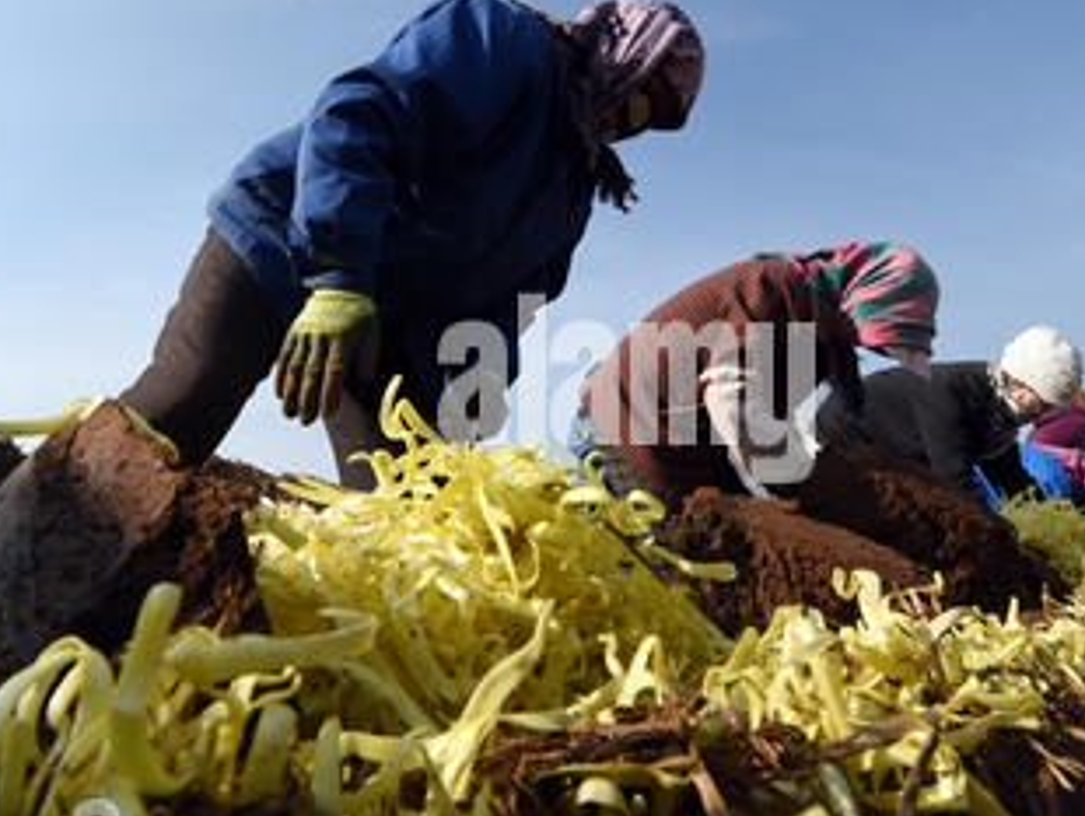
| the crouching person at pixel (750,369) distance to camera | 7.4 ft |
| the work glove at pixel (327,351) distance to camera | 5.4 ft |
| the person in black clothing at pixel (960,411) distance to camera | 11.3 ft |
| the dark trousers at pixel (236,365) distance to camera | 6.1 ft |
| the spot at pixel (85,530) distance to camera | 2.9 ft |
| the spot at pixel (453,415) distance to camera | 6.8 ft |
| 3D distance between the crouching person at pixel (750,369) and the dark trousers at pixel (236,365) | 3.3 ft |
